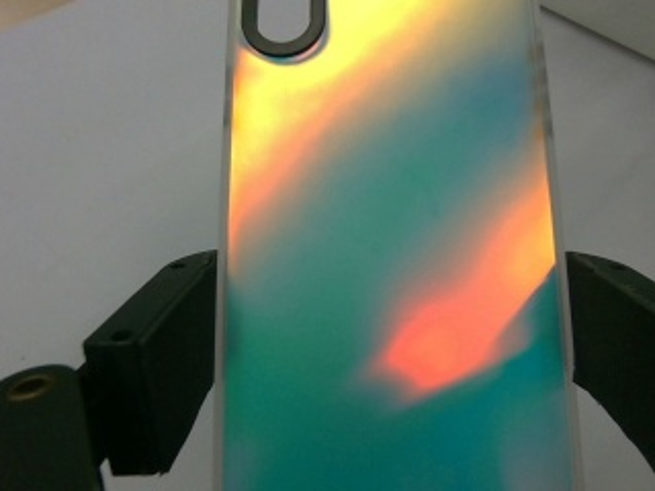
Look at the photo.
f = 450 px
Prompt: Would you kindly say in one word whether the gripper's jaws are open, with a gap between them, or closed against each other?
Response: Open

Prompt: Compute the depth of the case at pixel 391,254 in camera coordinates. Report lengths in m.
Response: About 0.081 metres

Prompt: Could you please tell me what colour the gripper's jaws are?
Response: The gripper's jaws are black.

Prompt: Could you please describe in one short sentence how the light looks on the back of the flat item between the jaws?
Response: It reflects in bright, blurry diagonal bands with a shiny, iridescent look.

